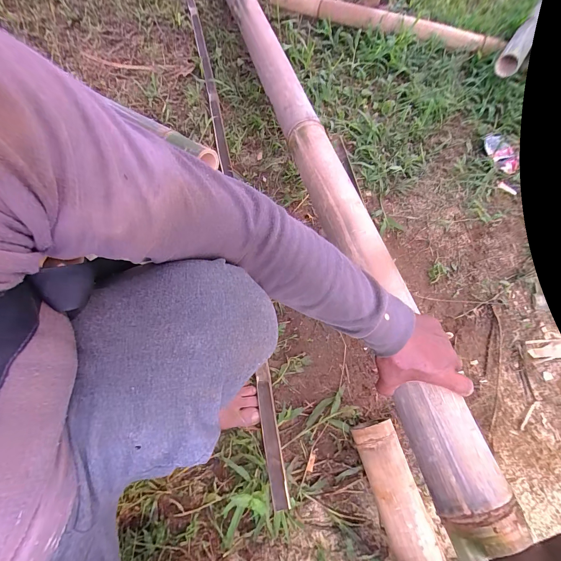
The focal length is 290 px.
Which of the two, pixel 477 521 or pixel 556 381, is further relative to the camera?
pixel 556 381

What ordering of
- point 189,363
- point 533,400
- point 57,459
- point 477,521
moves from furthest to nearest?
point 533,400 → point 477,521 → point 57,459 → point 189,363

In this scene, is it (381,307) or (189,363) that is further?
(381,307)

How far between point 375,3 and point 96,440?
1.589 meters

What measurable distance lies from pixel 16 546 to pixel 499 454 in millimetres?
692

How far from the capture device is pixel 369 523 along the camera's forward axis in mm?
494

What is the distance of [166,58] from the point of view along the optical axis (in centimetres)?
105.5

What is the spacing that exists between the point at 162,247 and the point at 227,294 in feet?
0.190

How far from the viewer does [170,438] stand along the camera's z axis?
253 millimetres

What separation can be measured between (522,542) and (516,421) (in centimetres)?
33.4

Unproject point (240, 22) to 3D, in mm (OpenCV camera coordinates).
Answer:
(-149, -951, 1085)

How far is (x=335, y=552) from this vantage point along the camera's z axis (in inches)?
18.61

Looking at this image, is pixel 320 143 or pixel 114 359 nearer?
pixel 114 359

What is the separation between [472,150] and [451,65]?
36.6 centimetres

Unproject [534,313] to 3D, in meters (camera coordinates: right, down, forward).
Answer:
(0.559, 0.073, 0.649)

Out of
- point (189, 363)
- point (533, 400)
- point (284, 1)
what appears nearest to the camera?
point (189, 363)

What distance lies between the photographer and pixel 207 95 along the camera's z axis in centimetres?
100.4

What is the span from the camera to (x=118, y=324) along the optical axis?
0.734 feet

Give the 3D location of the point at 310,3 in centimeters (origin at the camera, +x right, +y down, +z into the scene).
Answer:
(11.6, -107.3, 114.1)

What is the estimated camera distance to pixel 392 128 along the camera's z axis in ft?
2.914

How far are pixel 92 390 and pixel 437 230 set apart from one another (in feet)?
2.510

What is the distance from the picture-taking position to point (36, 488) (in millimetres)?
207

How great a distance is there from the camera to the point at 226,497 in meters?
0.497
